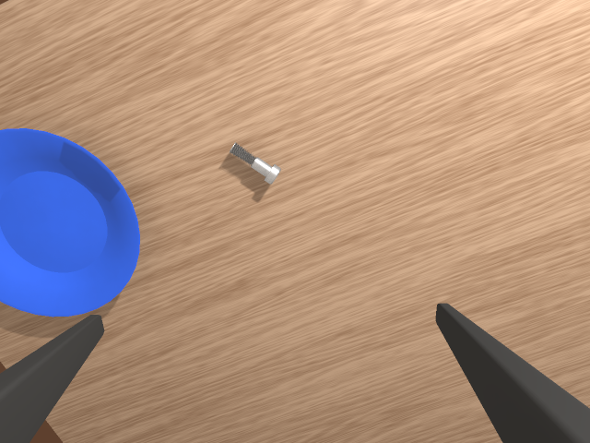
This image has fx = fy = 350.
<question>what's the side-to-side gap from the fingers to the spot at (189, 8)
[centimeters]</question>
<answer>left: 8.1</answer>
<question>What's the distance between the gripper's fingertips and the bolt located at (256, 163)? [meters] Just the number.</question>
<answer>0.233</answer>
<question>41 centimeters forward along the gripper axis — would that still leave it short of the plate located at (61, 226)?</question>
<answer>no</answer>
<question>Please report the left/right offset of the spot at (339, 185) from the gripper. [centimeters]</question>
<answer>right: 5.5</answer>
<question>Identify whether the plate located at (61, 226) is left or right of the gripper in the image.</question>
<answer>left</answer>
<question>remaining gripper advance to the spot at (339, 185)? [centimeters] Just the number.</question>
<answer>24.6</answer>
